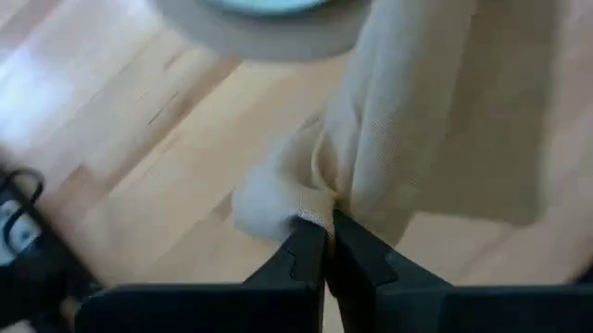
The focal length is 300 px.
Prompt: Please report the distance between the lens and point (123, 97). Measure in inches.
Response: The camera is 12.8 in from point (123, 97).

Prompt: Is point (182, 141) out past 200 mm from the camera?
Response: yes

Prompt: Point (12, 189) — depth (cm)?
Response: 31.9 cm from the camera.

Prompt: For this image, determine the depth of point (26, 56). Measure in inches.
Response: Depth: 13.2 in.

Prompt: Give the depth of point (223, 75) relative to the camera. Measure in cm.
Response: Around 31.7 cm.

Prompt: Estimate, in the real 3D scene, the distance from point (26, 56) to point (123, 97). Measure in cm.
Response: 12.6 cm or so.

